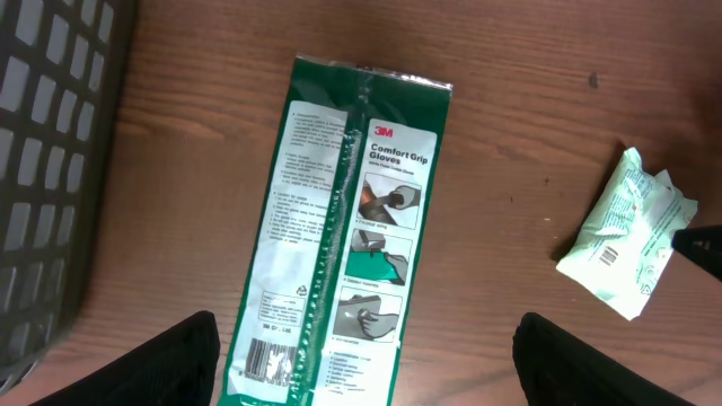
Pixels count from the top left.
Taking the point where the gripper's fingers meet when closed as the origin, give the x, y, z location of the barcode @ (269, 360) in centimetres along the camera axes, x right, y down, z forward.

(-7.1, 8.6, 18.3)

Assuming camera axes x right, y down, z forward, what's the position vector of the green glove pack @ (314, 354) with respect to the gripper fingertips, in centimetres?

(-3.8, 8.3, 18.7)

